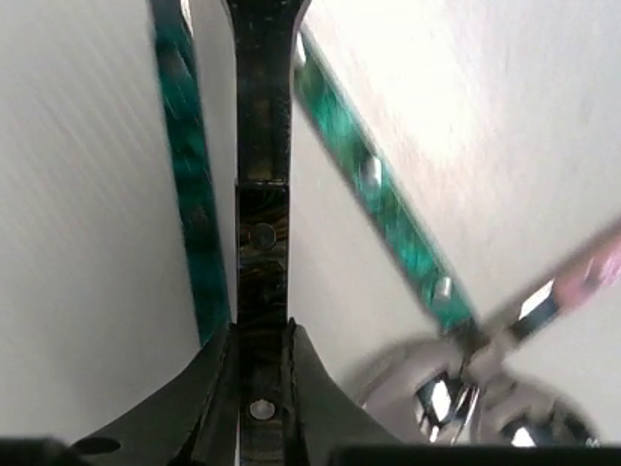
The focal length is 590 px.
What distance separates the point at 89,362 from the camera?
8.30 inches

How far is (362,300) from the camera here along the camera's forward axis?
21.1cm

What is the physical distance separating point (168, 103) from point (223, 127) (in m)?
0.02

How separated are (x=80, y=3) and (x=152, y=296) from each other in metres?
0.10

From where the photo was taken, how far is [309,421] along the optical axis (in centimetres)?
8.3

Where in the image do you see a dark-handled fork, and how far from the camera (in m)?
(263, 65), 0.114 m

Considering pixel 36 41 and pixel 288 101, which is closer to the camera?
pixel 288 101

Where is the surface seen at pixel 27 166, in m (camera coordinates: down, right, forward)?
(-0.022, -0.095, 0.196)

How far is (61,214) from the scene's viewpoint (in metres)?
0.20

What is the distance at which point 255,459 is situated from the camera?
0.13 meters

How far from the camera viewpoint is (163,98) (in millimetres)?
193

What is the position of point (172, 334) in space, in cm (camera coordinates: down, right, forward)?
(3.7, -5.0, 21.0)

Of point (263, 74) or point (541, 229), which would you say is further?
point (541, 229)

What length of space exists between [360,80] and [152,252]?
0.299 feet

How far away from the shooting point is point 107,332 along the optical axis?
209 millimetres

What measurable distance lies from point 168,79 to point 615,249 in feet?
0.54

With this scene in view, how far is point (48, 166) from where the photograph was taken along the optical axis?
7.73 inches

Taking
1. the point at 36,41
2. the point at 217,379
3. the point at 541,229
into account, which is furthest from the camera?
the point at 541,229
